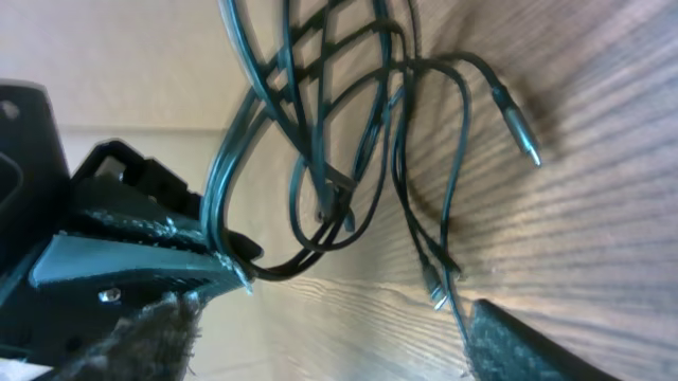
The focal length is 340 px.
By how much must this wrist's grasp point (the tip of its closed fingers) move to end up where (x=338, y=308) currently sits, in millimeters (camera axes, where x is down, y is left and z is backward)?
(109, -3, -319)

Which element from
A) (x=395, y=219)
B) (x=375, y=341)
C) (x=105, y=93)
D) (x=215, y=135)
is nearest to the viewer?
(x=395, y=219)

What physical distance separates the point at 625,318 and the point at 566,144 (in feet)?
0.246

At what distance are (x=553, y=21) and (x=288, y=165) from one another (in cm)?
44.8

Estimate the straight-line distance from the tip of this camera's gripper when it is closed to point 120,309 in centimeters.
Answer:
11.0

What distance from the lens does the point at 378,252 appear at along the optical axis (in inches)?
12.43

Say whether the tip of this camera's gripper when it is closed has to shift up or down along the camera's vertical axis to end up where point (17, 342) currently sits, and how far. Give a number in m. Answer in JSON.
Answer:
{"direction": "down", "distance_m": 0.023}

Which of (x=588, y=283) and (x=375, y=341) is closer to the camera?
(x=588, y=283)

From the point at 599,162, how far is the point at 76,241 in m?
0.210

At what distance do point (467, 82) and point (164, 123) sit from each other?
75.3 centimetres

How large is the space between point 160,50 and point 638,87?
1.929 ft

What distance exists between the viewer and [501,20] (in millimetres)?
178

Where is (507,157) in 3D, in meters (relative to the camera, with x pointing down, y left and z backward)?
(-0.017, -0.091, -0.181)

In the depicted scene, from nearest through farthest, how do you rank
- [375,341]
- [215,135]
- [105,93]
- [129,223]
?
[129,223], [375,341], [105,93], [215,135]

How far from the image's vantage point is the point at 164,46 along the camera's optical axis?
52.2 centimetres

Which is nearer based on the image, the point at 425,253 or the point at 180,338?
the point at 180,338

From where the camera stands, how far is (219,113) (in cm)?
77.7

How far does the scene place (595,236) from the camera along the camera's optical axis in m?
0.144

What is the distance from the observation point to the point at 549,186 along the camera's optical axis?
0.162m

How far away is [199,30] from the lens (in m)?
0.499

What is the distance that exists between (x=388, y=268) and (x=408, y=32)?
0.191 metres

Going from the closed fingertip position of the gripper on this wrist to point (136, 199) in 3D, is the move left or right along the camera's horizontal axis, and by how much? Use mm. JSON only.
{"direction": "left", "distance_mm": 81}

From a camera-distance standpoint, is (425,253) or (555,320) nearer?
(555,320)

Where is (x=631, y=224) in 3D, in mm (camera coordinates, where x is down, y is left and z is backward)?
(14, -115, -132)

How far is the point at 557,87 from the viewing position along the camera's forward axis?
15.4 centimetres

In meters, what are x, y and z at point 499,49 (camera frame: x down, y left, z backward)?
(-0.074, -0.087, -0.181)

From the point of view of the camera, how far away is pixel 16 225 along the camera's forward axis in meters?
0.131
